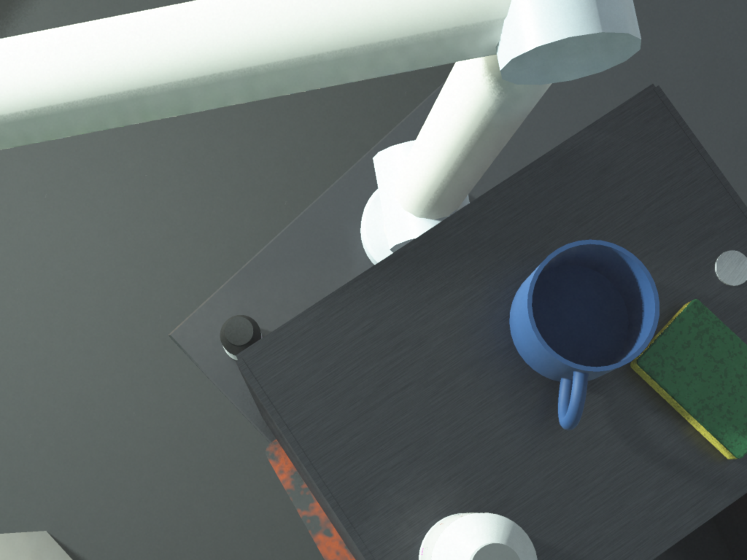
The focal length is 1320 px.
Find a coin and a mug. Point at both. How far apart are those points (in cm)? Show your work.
Coin: at (732, 267), depth: about 95.1 cm
Mug: at (583, 318), depth: about 93.8 cm
Difference across the image: about 11.5 cm
Depth difference = 95.1 - 93.8 = 1.3 cm
Total distance = sqrt(difference across the image^2 + depth difference^2) = sqrt(11.5^2 + 1.3^2) = 11.6 cm
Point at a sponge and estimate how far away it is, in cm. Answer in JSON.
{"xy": [701, 375], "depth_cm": 91.3}
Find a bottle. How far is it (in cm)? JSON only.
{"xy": [239, 335], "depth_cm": 137.7}
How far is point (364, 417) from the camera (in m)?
0.922
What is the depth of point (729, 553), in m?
1.460
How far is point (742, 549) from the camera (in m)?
1.411
